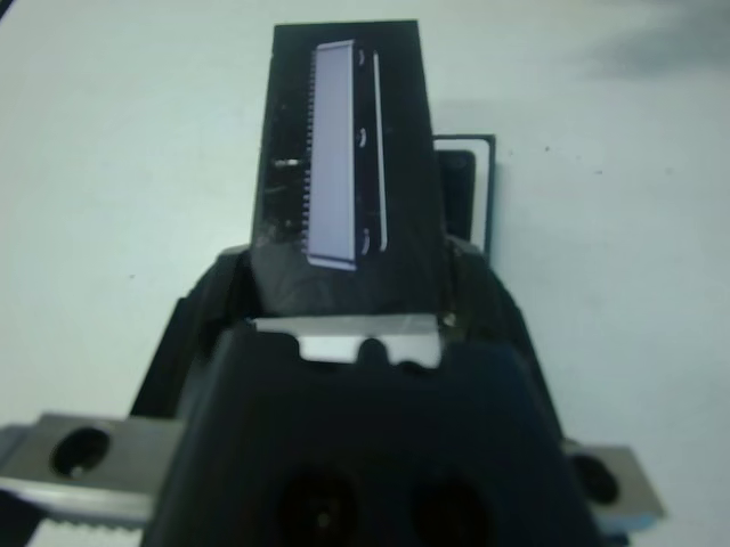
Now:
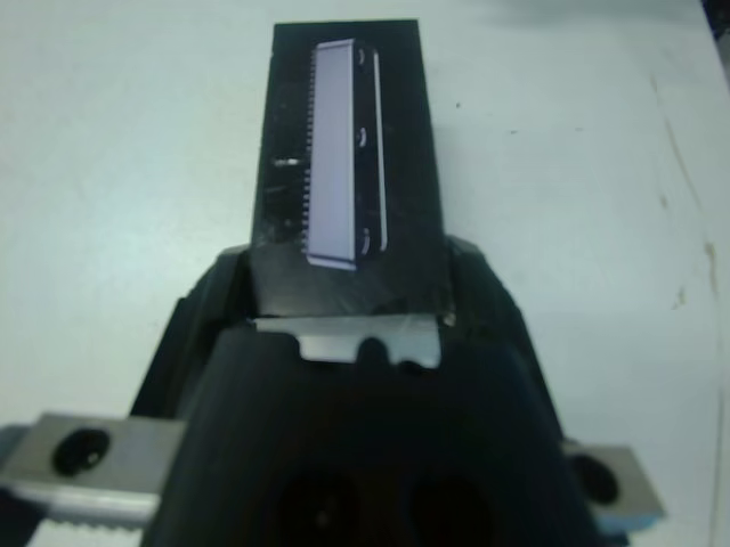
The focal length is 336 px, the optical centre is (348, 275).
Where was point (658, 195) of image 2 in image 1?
out of view
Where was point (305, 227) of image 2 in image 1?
moved
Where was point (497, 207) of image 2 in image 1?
[581, 238]
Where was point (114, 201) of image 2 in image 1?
hidden
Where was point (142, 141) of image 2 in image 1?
hidden
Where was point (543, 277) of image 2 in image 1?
[623, 306]
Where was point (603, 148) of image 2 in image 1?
[702, 190]
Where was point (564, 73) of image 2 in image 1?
[664, 119]
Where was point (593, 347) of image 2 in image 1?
[671, 378]
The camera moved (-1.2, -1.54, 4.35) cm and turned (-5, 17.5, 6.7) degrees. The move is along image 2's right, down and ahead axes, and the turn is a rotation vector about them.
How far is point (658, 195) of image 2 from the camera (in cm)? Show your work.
In image 1: out of view, so can't triangulate
Depth ≈ 17.4 cm
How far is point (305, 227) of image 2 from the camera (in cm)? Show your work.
In image 1: it moved, so can't triangulate
Depth ≈ 9.9 cm
